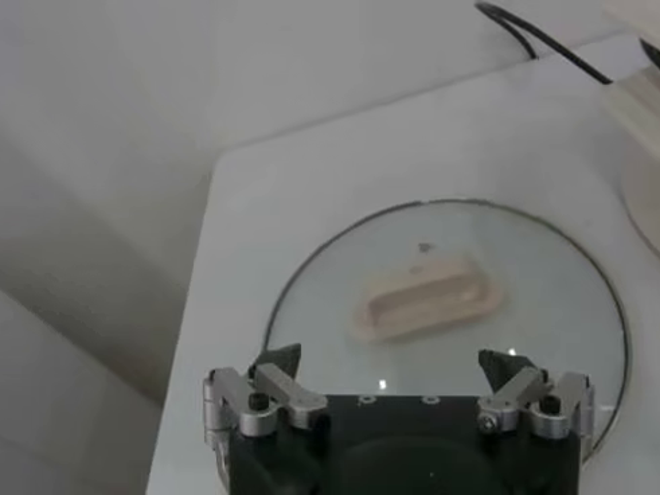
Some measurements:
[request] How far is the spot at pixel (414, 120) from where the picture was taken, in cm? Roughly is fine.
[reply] 54 cm
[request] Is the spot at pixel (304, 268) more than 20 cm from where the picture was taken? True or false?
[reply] True
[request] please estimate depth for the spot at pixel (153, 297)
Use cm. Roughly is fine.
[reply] 77 cm
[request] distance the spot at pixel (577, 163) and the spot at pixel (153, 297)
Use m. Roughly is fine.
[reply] 0.66 m
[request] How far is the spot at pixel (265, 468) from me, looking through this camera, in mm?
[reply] 128 mm
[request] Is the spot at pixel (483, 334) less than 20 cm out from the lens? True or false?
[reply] False
